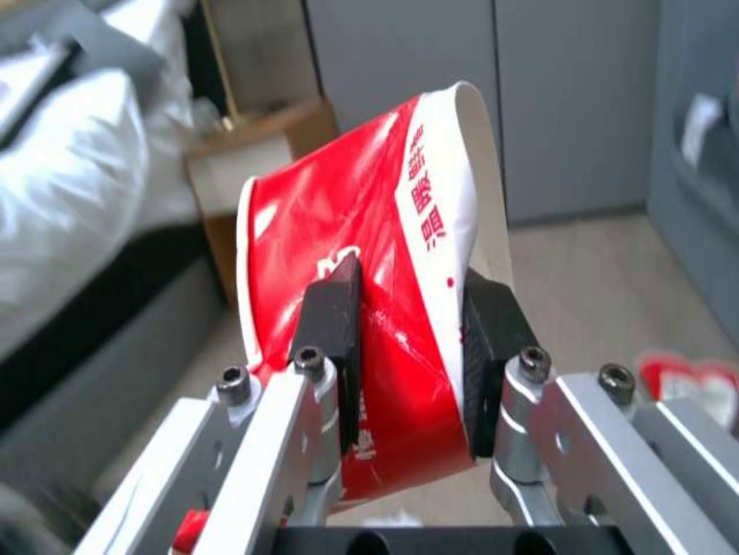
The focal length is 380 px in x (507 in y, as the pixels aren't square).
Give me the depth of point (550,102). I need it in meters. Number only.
1.203
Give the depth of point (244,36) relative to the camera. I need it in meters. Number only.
1.364
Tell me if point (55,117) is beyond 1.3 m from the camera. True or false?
false
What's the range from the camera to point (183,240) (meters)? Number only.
1.207
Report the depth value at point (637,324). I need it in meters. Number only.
0.853
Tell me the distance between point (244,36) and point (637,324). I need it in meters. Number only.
1.408
